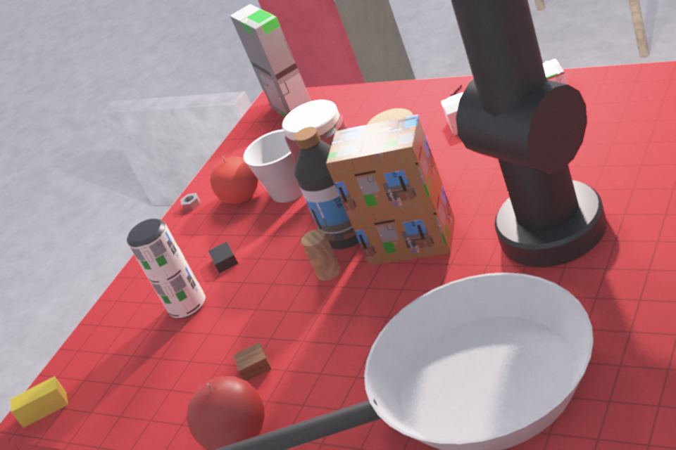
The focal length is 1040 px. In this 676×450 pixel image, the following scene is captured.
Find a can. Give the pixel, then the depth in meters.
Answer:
(166, 268), 1.314 meters

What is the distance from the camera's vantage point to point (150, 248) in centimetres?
129.4

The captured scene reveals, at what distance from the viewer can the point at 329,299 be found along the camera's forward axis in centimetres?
129.4

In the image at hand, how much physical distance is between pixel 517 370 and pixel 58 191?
9.092ft

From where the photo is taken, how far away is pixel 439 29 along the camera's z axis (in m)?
3.578

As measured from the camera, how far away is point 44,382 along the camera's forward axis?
1308 millimetres

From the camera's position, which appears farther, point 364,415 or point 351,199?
point 351,199

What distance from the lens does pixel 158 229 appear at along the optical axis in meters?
1.298

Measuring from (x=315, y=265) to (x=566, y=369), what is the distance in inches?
14.77

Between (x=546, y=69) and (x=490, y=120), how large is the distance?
0.385 meters

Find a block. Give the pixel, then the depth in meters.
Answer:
(222, 256), 1.418 meters

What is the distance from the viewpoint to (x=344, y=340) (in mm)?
1223

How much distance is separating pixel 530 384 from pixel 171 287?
0.495 metres

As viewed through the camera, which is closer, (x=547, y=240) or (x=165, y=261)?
(x=547, y=240)

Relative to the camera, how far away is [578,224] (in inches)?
46.81

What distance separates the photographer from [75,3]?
511.5cm

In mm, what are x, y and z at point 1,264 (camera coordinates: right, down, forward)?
(-1074, 127, 3326)

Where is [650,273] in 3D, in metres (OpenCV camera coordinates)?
(0.342, 0.053, 1.139)

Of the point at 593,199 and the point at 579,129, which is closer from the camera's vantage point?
the point at 579,129
